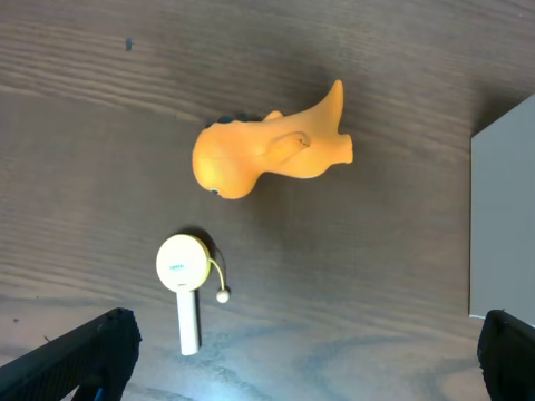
1. Is the orange toy less than 5.2 inches from where the fingers end?
nope
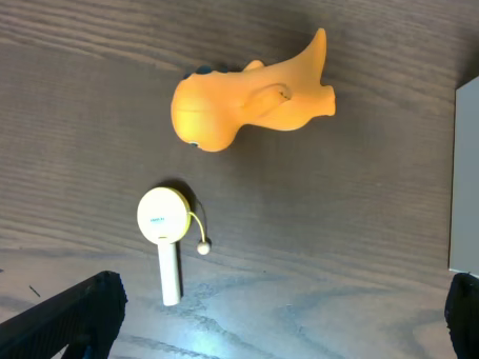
2. Is the orange toy less than 16 inches from where the fingers end?
yep
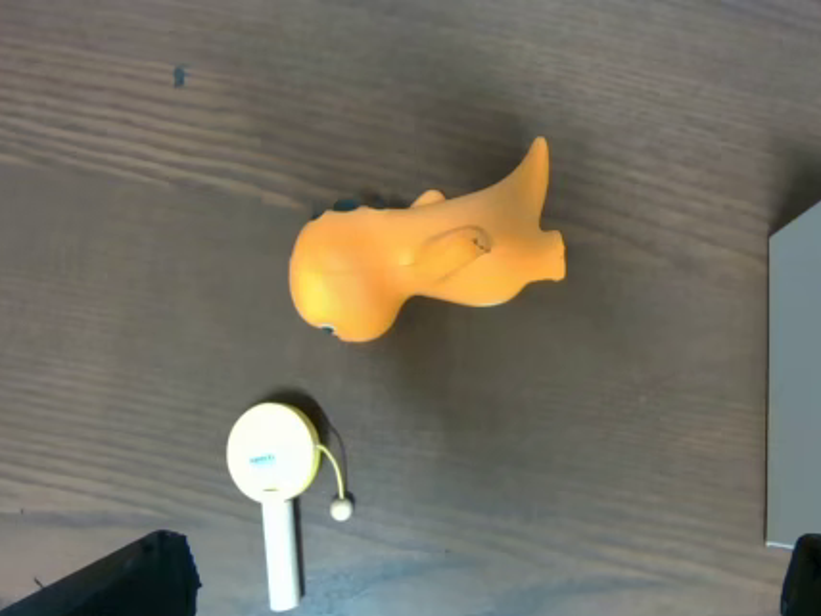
3. Is the orange toy less than 10 inches from where the fingers end?
yep
